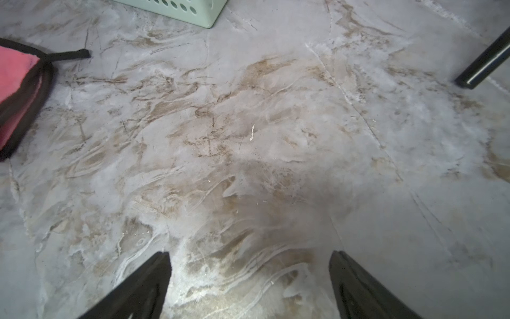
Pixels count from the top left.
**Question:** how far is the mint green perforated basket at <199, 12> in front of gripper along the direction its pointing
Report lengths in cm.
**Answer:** 19.8 cm in the pointing direction.

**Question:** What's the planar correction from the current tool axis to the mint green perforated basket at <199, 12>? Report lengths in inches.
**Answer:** Shift 2.5 in to the left and 5.4 in up.

